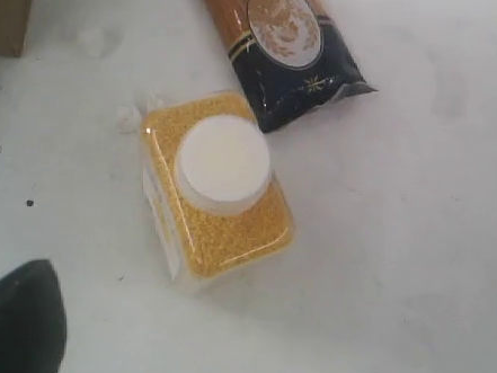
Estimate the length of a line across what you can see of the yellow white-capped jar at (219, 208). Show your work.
Physical span ≈ 7.9 cm
Edges: (187, 104), (238, 268)
Apparent span = √((238 − 187)² + (268 − 104)²) = 172 px
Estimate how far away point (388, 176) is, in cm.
41.5
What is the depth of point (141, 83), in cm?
39.6
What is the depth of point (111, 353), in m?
0.335
